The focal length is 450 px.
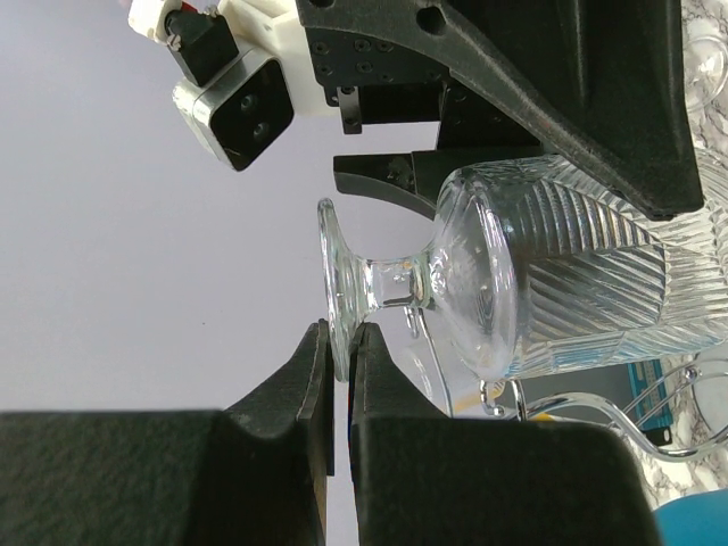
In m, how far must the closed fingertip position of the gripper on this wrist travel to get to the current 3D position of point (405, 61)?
0.103

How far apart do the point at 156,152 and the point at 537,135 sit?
70.3 cm

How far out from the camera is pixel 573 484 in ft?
0.100

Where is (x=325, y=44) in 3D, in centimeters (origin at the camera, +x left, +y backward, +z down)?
(1.5, -15.8, -8.3)

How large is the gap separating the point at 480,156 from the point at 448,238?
9.4 cm

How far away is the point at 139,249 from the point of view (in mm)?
655

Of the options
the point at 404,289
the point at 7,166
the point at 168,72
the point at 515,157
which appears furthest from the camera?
the point at 168,72

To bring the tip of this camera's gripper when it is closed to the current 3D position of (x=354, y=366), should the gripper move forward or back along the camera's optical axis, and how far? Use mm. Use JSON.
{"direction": "back", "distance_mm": 39}

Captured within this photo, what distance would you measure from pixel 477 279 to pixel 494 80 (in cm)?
5.4

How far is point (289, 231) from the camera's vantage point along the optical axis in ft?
2.371

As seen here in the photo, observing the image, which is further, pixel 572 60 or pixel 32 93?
pixel 32 93

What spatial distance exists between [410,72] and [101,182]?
0.648 metres

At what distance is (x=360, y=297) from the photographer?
0.420 feet

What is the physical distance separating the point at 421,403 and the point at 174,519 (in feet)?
0.194

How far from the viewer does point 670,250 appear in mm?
111

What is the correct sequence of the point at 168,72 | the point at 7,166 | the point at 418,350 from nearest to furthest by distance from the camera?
the point at 418,350
the point at 7,166
the point at 168,72

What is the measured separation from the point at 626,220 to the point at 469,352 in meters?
0.054

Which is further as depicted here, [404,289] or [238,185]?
[238,185]

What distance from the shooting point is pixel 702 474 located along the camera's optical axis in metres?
0.455

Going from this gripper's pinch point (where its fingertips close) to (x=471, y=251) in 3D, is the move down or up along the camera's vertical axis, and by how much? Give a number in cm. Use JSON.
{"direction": "up", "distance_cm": 2.6}

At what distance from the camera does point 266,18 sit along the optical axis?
167 mm

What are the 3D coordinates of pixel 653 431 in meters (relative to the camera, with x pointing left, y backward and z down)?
(-0.308, -0.475, 0.165)

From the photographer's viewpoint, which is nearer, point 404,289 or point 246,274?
point 404,289

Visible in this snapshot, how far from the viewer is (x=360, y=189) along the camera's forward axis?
0.217 metres

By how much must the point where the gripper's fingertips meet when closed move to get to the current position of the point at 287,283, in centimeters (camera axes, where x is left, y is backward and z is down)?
(12.0, -55.3, -1.1)

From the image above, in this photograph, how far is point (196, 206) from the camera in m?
0.691

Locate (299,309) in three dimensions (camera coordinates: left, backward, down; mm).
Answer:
(106, -698, 49)
